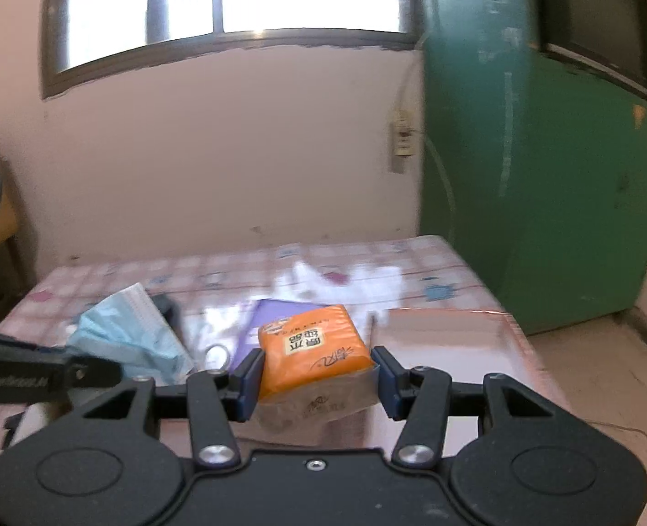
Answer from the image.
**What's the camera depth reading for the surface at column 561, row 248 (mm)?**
748 millimeters

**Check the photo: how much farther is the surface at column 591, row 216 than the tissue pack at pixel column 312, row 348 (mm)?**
576 millimeters

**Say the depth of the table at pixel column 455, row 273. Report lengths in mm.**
571 millimeters

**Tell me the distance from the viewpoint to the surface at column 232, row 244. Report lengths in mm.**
1276 millimeters

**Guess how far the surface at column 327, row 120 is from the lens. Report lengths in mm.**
1131 millimeters

